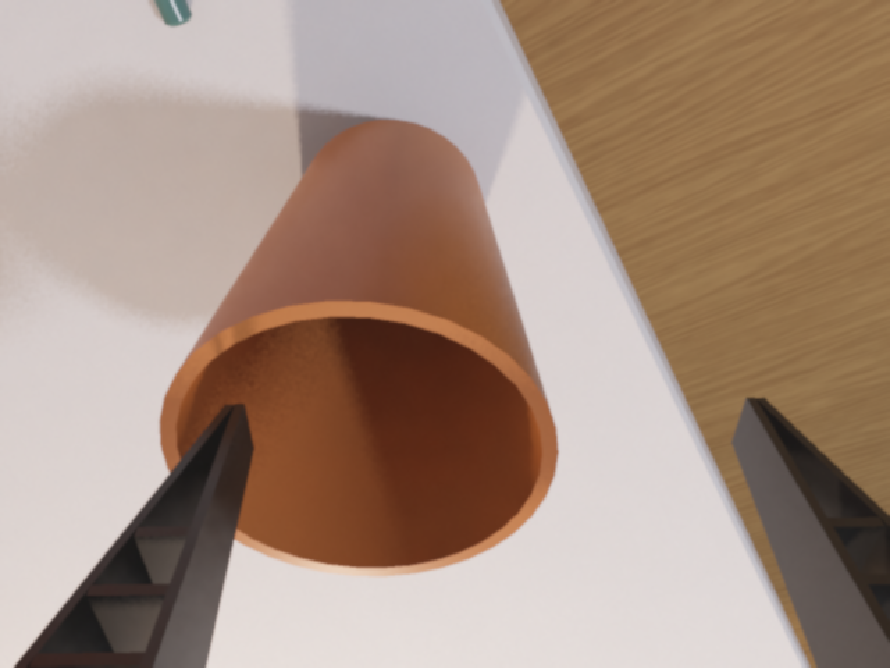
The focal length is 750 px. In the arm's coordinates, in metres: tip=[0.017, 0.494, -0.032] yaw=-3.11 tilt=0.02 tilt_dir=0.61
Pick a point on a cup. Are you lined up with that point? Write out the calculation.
Cup: at (370, 394)
Spot straight below the gripper: (483, 242)
Offset right in the picture: about -0.029 m
Offset up in the picture: about -0.038 m
Picture right, in the arm's axes = (cos(yaw), sin(yaw)) = (cos(-3.11), sin(-3.11)) = (-1.000, -0.032)
Picture up, in the arm's axes = (-sin(yaw), cos(yaw)) = (0.032, -1.000)
Move = offset right * picture right + offset up * picture up = -0.029 * (-1.000, -0.032) + (-0.038) * (0.032, -1.000) = (0.028, 0.039) m
Goal = tip + move = (0.017, 0.494) + (0.028, 0.039) = (0.045, 0.533) m
Length of the move = sqrt(0.028^2 + 0.039^2) = 0.048 m
Lined up (within 0.02 m)? 0.048 >= 0.02, so no
